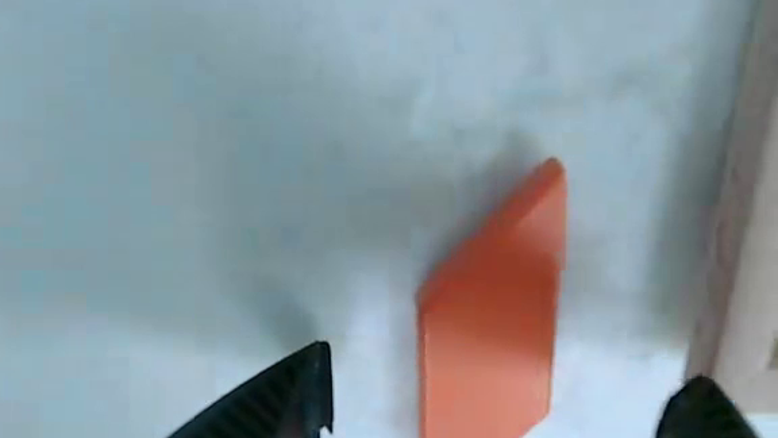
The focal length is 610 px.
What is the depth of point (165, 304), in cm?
11.7
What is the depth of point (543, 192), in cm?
10.5
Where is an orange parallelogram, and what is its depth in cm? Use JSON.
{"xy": [488, 303], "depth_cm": 11.2}
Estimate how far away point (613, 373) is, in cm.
12.8
